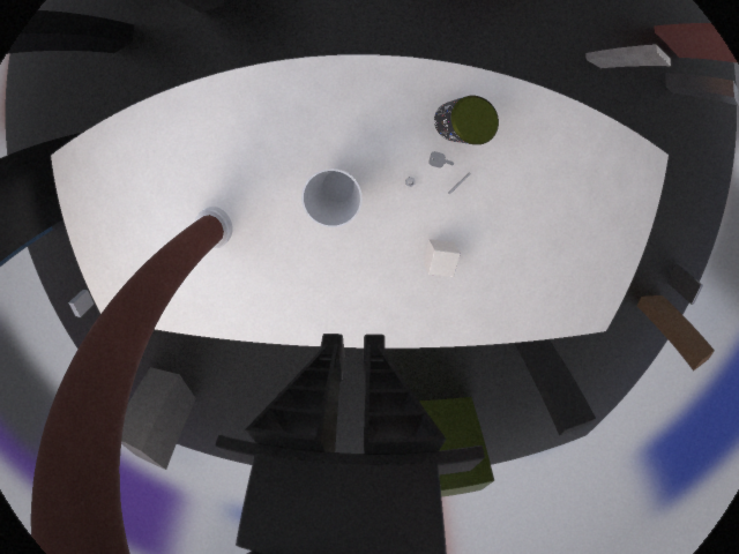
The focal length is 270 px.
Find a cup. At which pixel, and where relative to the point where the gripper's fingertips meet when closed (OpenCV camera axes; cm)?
[331, 197], offset (-6.1, -18.2, 33.0)

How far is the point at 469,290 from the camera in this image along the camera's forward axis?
0.579 meters

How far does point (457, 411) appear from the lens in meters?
2.033

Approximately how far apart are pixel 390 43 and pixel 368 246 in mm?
1056

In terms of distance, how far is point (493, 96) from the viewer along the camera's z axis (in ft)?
1.198

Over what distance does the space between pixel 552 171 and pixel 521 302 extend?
0.334 meters

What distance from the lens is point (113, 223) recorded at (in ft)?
1.540

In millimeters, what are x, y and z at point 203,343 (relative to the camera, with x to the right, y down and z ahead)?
(-1341, 537, 1811)

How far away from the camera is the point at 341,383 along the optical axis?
6.595 feet

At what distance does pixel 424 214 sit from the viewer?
19.23 inches

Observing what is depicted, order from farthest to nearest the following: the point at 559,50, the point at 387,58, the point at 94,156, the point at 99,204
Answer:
the point at 559,50 > the point at 99,204 > the point at 94,156 > the point at 387,58

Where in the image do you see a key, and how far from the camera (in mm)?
(439, 159), 432 mm

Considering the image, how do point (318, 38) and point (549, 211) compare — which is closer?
point (549, 211)

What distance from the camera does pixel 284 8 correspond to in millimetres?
739

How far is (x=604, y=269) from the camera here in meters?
0.550

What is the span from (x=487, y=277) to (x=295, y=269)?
0.428 meters

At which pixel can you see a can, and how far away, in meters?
[467,120], 0.304 meters

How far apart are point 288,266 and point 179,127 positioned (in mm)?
387

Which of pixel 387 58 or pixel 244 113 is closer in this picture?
pixel 387 58

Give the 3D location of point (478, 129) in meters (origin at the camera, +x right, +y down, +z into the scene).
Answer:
(0.152, -0.206, 0.309)
